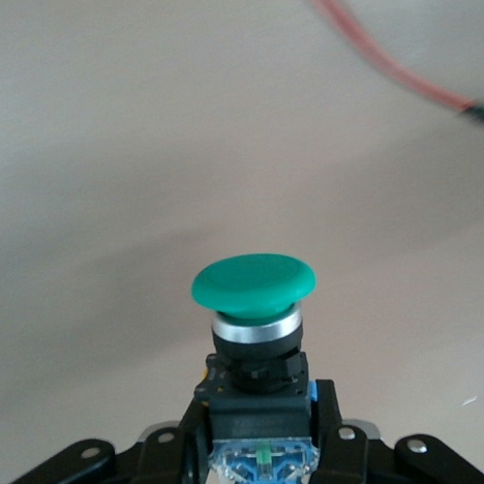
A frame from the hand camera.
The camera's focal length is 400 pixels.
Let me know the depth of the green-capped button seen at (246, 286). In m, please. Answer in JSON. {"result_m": 0.127}
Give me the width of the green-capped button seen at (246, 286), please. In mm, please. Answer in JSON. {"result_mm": 40}
